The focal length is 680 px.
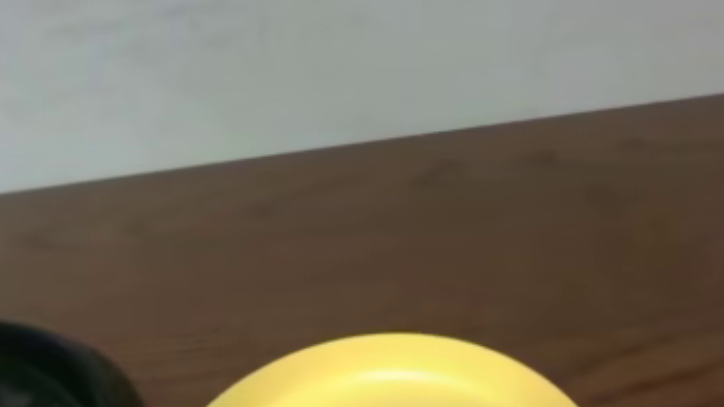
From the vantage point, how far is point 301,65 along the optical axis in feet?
1.942

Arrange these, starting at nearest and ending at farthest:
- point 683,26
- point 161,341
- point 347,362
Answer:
point 347,362 → point 161,341 → point 683,26

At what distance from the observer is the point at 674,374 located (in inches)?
12.72

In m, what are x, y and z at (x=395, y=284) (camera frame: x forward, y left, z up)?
(0.425, -0.021, -0.052)

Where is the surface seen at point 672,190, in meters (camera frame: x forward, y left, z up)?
(0.475, -0.216, 0.008)

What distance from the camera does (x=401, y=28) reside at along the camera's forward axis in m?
0.577

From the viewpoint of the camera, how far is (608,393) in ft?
1.049

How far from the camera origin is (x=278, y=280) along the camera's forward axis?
447 millimetres

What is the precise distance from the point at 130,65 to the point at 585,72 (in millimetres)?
394

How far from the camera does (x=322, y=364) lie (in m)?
0.326

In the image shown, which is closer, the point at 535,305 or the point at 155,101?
the point at 535,305

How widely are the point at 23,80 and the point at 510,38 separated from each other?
0.425 metres

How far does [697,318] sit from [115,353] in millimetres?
332

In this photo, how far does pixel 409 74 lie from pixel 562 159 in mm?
151

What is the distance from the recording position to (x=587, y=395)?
32.0cm

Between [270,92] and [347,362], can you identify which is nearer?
[347,362]

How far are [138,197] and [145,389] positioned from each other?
0.868ft

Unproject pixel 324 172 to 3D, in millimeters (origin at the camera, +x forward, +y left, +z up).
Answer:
(586, 32, 26)

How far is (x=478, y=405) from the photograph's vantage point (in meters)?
0.305

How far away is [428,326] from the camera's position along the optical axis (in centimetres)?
38.4

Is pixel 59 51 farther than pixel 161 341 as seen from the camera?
Yes

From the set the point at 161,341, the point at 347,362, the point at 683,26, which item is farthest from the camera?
the point at 683,26

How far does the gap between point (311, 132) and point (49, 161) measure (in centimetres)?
25.1
